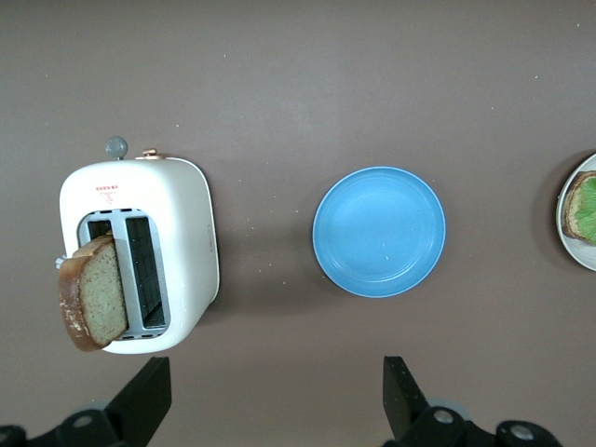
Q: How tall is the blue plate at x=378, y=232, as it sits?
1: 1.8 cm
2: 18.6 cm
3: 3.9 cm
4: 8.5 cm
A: 1
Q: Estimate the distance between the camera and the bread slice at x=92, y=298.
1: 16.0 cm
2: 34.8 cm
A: 2
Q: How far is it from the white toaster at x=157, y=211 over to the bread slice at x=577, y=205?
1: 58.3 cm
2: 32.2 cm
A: 1
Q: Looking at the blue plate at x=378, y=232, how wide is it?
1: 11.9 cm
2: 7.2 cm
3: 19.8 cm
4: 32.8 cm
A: 3
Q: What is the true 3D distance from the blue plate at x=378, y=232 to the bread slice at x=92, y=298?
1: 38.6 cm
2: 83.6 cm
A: 1
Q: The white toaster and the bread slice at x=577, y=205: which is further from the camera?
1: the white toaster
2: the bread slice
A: 2
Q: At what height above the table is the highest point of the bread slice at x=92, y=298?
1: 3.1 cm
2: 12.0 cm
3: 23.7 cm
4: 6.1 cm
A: 3
